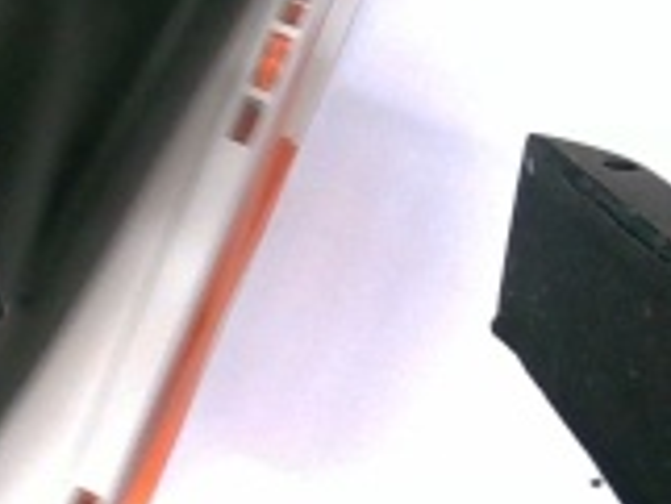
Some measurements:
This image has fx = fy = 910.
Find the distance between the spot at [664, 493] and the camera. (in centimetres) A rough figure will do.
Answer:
9 cm
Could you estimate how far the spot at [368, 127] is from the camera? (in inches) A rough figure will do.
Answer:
14 in
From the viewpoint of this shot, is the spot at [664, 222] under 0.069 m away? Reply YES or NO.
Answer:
NO
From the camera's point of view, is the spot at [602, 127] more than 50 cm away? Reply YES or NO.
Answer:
NO
